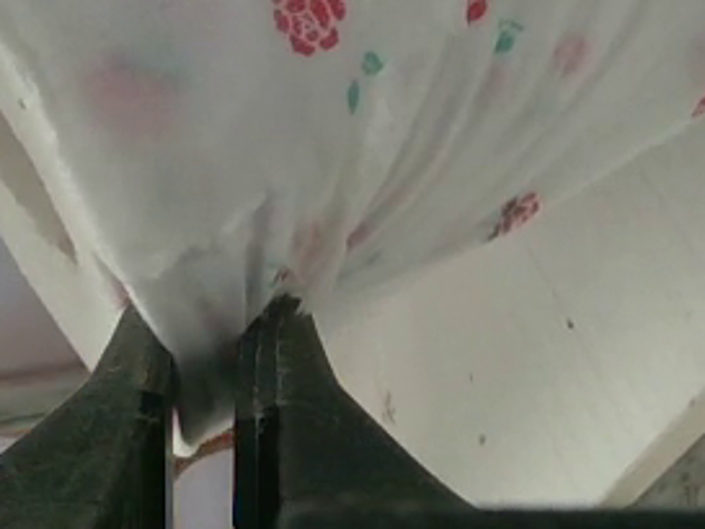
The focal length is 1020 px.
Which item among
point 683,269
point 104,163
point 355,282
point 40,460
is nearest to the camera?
point 40,460

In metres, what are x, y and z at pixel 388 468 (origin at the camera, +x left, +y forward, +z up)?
(-0.003, 0.086, -0.017)

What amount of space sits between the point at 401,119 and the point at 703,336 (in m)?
0.136

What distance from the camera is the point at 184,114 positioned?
112 mm

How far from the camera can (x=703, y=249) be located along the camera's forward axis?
0.761ft

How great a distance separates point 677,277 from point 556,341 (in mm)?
58

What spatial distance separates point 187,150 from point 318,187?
1.8cm

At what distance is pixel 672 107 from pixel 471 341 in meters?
0.185

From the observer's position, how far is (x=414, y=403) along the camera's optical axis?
1.293 feet

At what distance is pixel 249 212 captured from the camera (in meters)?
0.118

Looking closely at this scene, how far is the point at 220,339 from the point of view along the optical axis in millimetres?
124

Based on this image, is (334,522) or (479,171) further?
(479,171)

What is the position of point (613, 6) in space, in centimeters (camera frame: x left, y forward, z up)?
(-3.6, 14.4, 3.6)

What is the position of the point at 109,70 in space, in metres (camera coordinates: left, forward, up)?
(0.026, 0.108, 0.021)

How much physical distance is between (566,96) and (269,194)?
0.051 metres

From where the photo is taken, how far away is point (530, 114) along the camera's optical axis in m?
0.143

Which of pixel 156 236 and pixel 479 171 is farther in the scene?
pixel 479 171

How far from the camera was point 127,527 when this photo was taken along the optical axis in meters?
0.072

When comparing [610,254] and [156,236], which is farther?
[610,254]

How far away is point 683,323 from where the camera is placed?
243 mm

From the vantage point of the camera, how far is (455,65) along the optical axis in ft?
0.428

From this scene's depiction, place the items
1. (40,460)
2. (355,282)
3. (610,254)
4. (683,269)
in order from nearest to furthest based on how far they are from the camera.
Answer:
(40,460)
(355,282)
(683,269)
(610,254)

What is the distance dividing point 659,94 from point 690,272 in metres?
0.086
